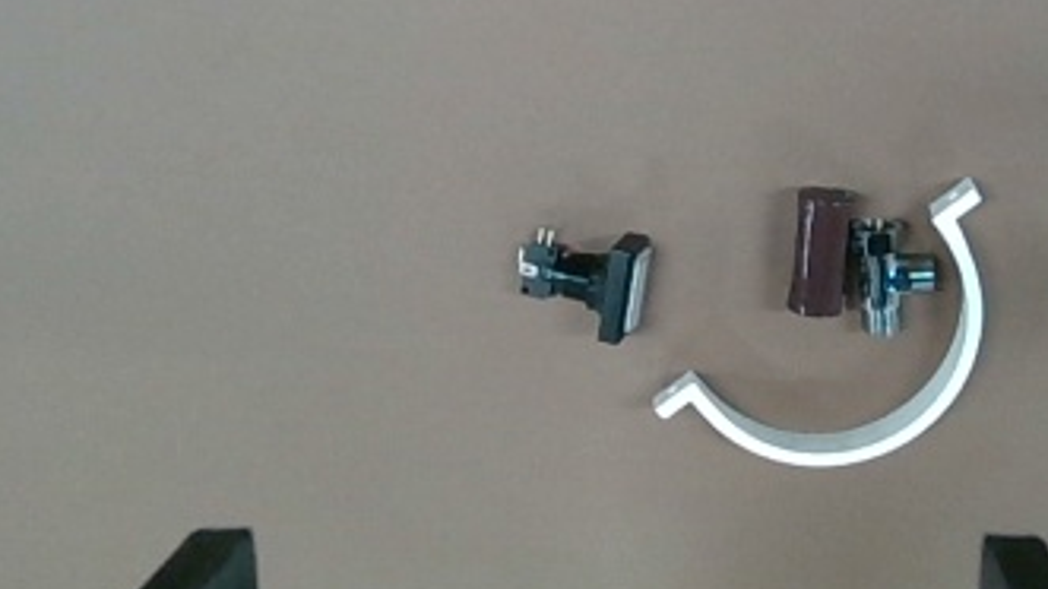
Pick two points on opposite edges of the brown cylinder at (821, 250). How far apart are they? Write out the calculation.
True span ~ 6.3 cm
Endpoints: (816, 313), (828, 187)
Span in pixels = sqrt((828 - 816)**2 + (313 - 187)**2) = 127 px
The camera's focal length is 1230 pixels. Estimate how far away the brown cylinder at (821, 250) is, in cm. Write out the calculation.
Depth = focal length * true span / span in pixels = 1230 * 6.3 / 127 = 61.0 cm
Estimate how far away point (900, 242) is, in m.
0.627
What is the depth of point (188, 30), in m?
0.623
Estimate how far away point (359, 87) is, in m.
0.626
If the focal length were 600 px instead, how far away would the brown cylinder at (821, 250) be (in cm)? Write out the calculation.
Depth = focal length * true span / span in pixels = 600 * 6.3 / 127 = 29.8 cm
